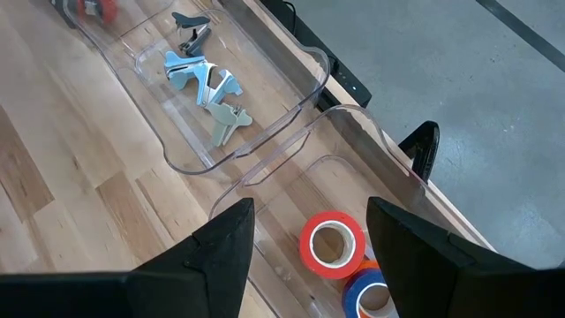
What planar nudge makes the fingers point straight at the red tape roll near column 334, row 220?
Answer:
Right 3.3 cm, down 9.2 cm
What lateral offset do the fingertips have to make up to be aligned with the blue roll near column 367, row 278?
Answer:
Right 6.0 cm
In the image seen by the wrist camera, must the arm shift upward or downward to aim at the blue roll near column 367, row 278?
Answer:
Down
How far must the jaws travel forward to reach the level of the red tape roll near column 334, row 220?
Answer:
~13.5 cm
what is distance of the blue roll near column 367, row 278 to the camera
Answer:
~25.2 cm
